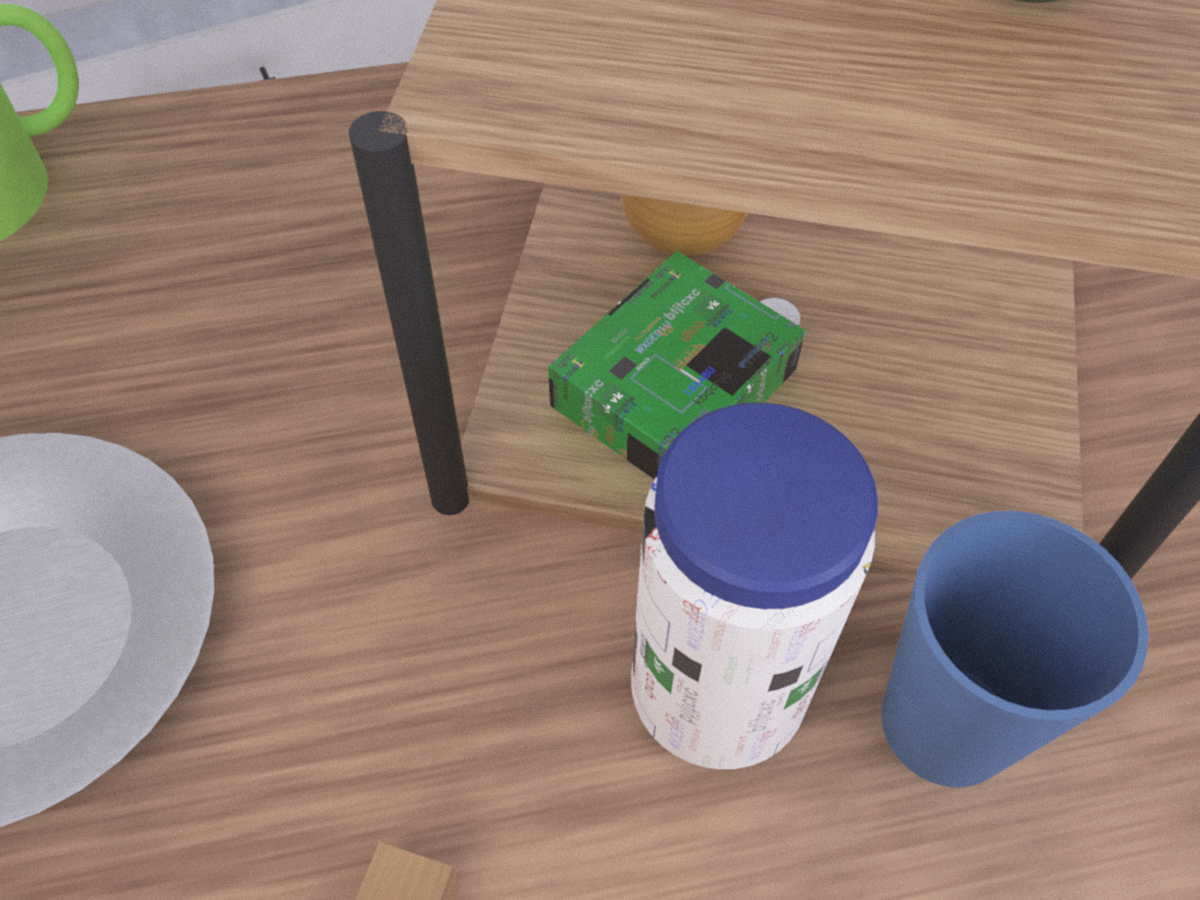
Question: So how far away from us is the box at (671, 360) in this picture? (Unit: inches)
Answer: Along the camera's viewing axis, the box at (671, 360) is 19.2in out.

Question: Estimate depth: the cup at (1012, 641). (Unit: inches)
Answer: The cup at (1012, 641) has a depth from the camera of 16.7in.

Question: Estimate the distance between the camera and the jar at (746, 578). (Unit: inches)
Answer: Seen from the camera, the jar at (746, 578) lies at a depth of 12.2in.

